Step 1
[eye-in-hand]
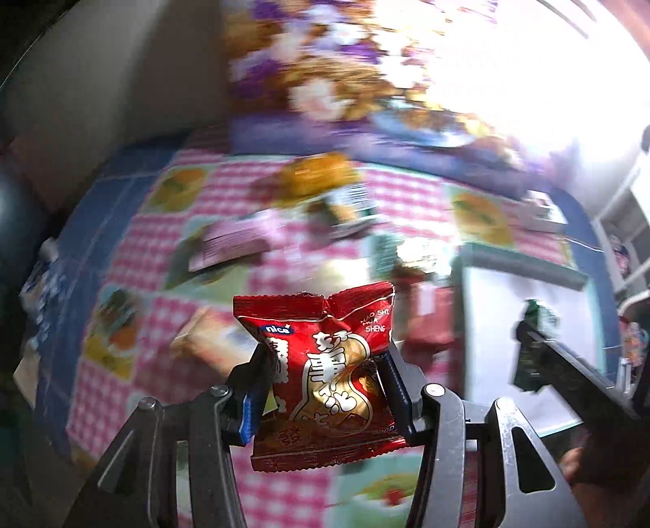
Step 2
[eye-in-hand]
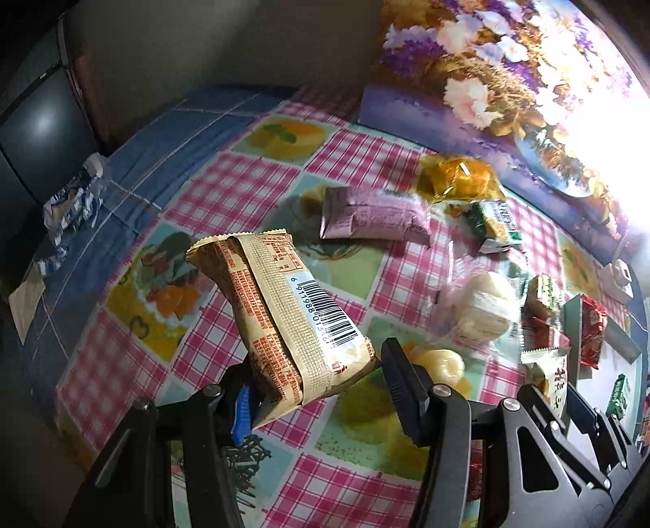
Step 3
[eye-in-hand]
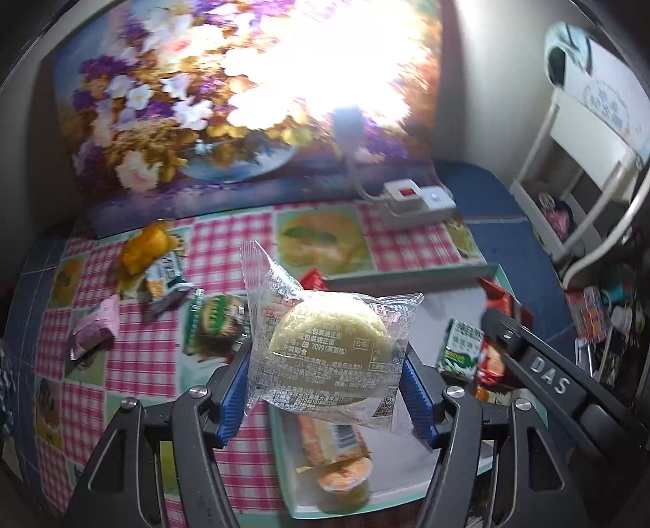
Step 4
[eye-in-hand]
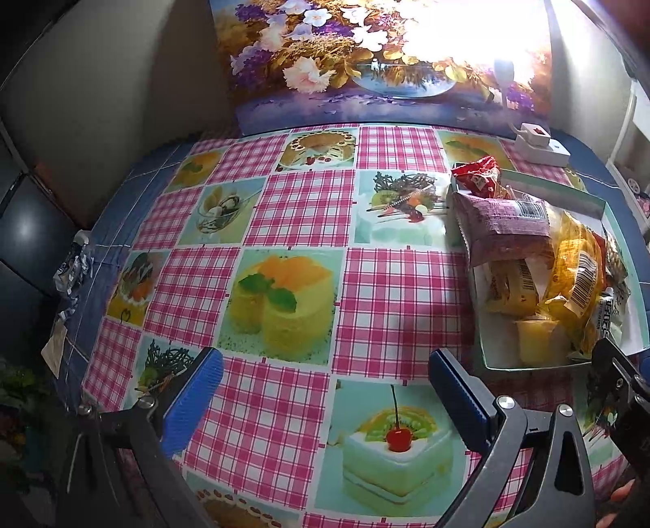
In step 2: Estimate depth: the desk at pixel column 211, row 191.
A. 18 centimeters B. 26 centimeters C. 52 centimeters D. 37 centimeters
B
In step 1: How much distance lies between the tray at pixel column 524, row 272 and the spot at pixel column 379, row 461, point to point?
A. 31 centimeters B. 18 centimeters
A
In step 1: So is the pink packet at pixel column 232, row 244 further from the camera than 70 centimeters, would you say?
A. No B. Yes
A
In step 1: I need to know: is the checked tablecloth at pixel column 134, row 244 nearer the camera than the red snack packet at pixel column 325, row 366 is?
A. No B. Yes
A
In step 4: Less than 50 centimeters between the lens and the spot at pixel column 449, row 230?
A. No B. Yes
B
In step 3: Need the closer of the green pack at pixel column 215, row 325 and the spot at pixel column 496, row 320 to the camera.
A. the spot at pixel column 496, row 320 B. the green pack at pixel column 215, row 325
A
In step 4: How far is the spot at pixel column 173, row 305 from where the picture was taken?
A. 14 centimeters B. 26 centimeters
B
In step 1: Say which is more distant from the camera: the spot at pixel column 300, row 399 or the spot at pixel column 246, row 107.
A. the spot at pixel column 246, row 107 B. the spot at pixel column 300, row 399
A
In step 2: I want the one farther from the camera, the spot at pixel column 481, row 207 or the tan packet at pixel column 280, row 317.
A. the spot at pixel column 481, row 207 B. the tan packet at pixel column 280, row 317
A
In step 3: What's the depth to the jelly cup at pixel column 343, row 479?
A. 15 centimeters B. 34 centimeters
A
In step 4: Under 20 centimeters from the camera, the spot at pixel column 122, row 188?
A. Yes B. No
B
